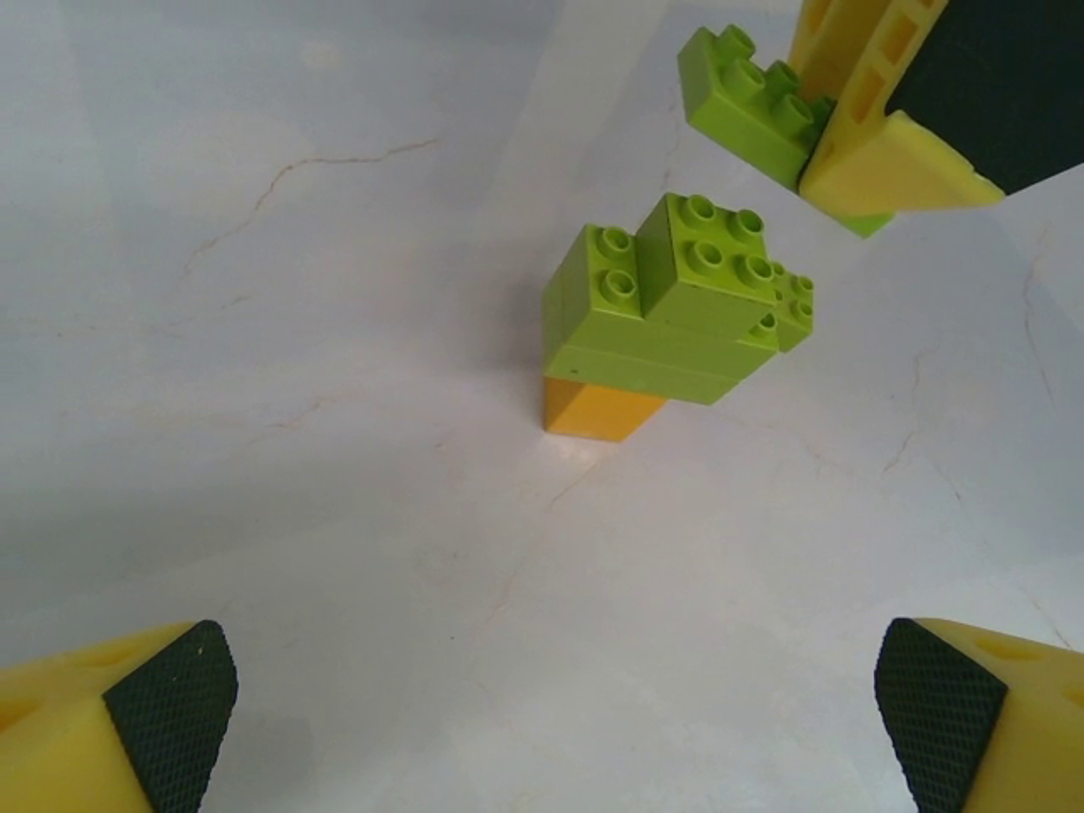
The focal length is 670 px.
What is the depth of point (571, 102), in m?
0.344
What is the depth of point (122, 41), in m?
0.258
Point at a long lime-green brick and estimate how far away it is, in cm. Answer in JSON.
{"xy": [752, 102], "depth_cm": 15.5}
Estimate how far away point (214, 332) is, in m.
0.218
